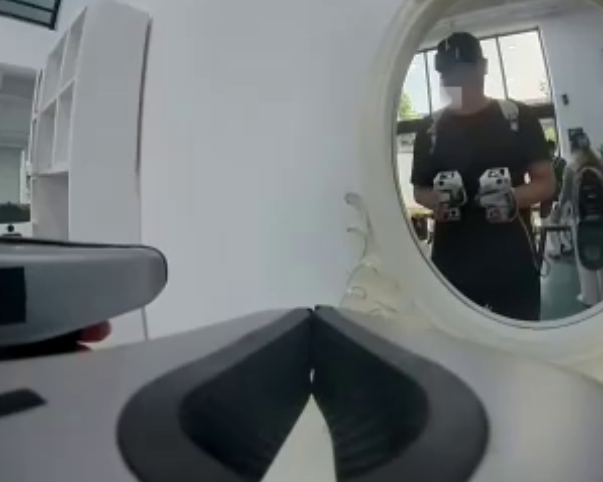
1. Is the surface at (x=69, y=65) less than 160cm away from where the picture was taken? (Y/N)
Y.
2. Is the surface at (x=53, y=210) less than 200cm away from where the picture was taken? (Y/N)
Y.
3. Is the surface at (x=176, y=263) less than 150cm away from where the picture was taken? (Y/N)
Y.
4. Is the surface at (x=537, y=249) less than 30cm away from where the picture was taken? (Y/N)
N.
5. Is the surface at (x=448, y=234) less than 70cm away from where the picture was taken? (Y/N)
Y.
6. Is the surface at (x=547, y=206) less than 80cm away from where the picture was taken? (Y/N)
Y.
